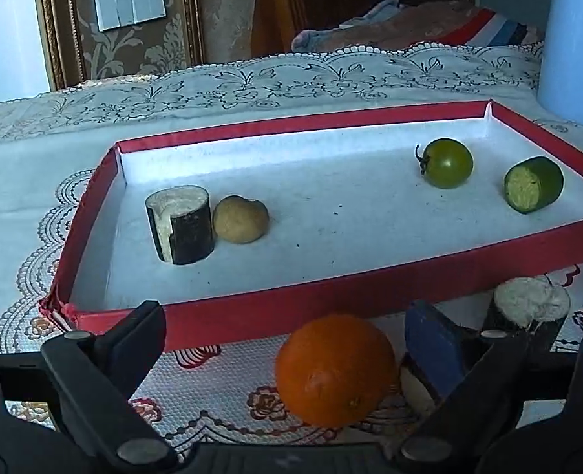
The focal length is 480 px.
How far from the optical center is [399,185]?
1.061 feet

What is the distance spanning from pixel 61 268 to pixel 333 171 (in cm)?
20.6

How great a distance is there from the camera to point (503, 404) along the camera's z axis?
7.7cm

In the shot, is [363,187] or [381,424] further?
[363,187]

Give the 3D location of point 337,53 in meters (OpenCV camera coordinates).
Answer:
(0.066, -0.257, 0.646)

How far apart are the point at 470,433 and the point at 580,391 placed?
0.024 meters

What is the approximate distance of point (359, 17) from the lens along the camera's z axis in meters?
1.465

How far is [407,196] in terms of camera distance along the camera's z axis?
30.9 cm

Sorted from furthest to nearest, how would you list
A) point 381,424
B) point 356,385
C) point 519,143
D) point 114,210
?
point 519,143, point 114,210, point 381,424, point 356,385

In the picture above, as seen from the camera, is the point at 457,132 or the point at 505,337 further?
the point at 457,132

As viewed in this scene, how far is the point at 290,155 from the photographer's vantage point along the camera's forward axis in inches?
14.19

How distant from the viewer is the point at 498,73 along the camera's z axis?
1.926 feet

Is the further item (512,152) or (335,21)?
(335,21)

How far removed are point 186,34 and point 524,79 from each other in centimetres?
76.4

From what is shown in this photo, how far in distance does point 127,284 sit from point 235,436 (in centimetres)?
11.1

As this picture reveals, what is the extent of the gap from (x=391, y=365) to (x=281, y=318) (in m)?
0.059

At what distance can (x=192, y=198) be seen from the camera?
25.4 centimetres

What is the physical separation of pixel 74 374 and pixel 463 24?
1.820 metres

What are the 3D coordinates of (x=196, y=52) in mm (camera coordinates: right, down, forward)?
(-225, -432, 1069)

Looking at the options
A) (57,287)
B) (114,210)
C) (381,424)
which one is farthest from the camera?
(114,210)

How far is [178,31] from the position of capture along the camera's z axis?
1.003 m

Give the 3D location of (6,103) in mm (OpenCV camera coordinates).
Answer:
(-410, -183, 589)

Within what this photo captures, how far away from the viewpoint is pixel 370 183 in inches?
12.82
